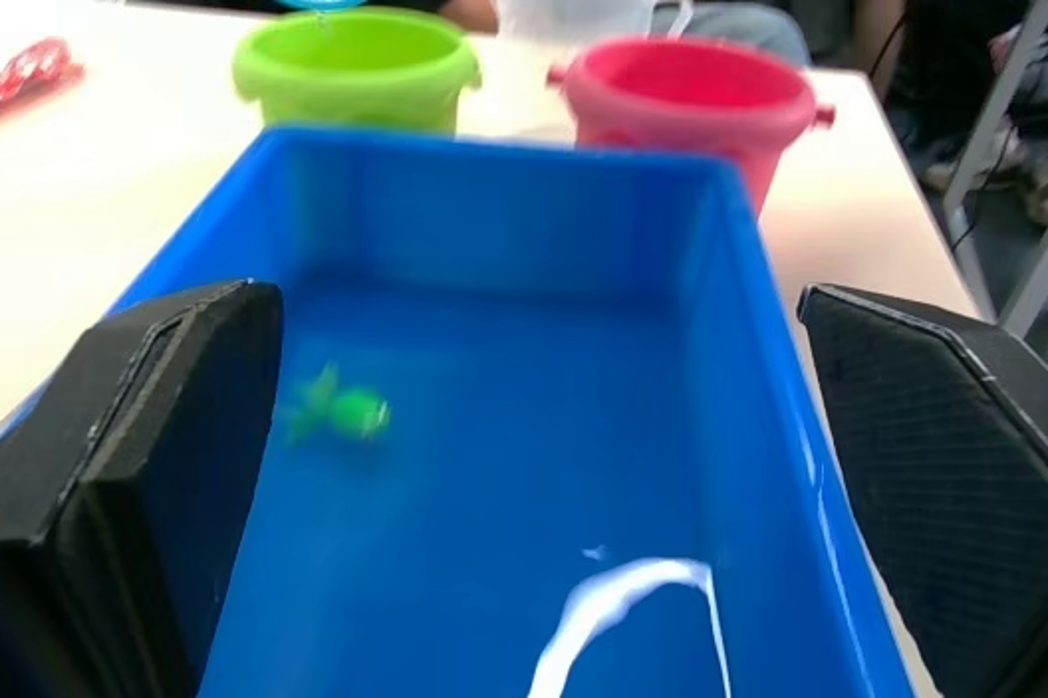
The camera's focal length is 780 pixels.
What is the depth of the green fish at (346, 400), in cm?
28.1
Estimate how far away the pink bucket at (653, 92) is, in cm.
36.3
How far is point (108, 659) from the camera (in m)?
0.061
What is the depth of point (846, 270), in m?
0.399
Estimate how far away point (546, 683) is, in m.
0.209
